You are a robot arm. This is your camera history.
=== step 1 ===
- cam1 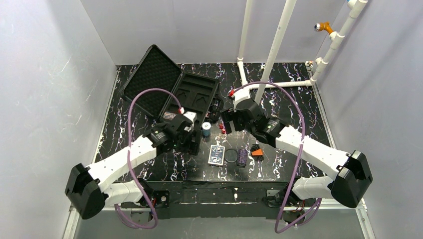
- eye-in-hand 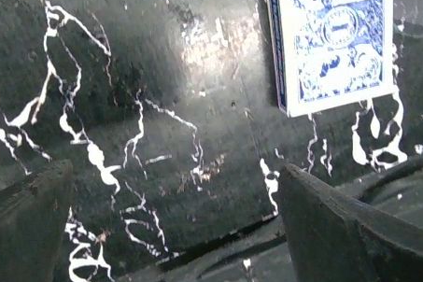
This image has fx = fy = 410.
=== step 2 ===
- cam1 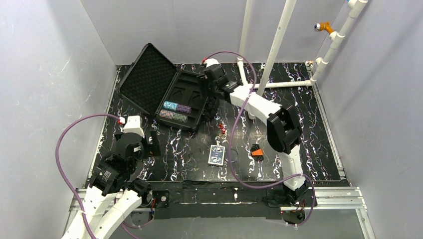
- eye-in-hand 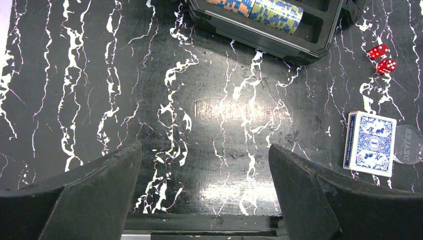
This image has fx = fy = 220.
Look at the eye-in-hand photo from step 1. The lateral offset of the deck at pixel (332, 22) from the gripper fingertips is 8.6 cm to the right.
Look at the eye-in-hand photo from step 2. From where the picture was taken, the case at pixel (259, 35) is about 30.0 cm away.
